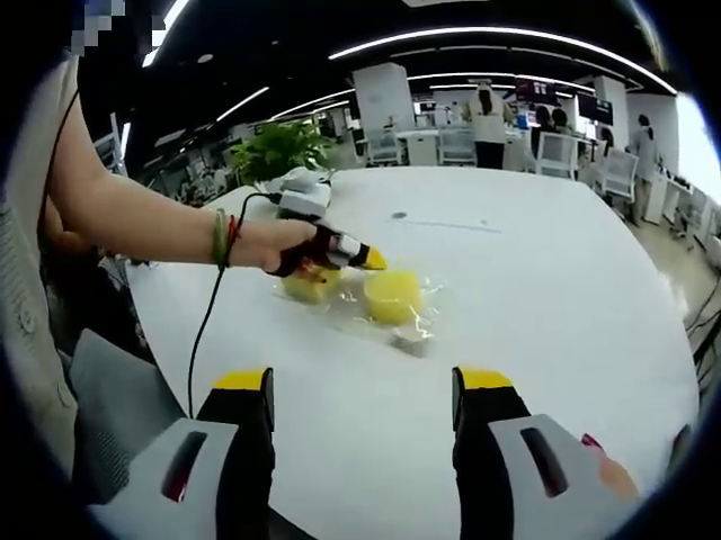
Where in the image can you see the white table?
[564,338]

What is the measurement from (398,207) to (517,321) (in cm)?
46.1

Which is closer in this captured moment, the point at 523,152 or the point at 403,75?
the point at 523,152

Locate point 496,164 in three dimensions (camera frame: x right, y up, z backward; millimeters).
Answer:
(1567, 1192, -2287)

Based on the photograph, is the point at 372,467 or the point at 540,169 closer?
the point at 372,467

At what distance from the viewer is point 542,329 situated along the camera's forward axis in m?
0.235

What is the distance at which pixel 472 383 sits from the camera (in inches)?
3.30

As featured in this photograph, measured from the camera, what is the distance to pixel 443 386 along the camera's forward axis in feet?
0.713

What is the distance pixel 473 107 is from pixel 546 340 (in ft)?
9.138

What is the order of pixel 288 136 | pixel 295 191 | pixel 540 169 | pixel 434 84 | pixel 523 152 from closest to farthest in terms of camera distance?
pixel 295 191 < pixel 288 136 < pixel 540 169 < pixel 523 152 < pixel 434 84

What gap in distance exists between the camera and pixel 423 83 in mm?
4503

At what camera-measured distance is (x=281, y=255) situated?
29.5 cm

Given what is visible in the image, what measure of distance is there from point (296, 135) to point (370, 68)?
530.3 cm

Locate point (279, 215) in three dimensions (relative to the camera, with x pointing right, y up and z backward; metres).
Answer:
(-0.114, 0.071, -0.311)

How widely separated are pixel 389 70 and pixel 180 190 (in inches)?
229.64

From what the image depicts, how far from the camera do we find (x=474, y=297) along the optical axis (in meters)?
0.313

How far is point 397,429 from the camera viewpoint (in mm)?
189

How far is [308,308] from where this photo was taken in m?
0.365
